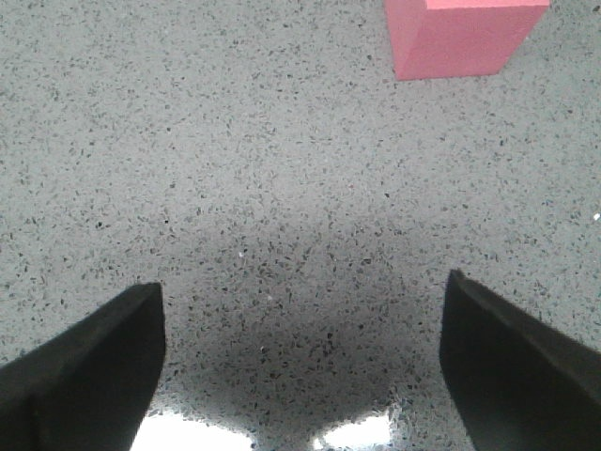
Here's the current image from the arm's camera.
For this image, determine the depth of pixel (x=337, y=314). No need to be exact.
22 centimeters

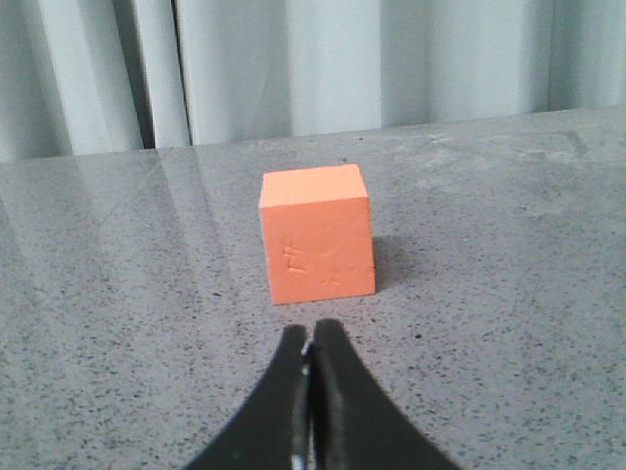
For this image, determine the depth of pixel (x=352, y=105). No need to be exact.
65 centimeters

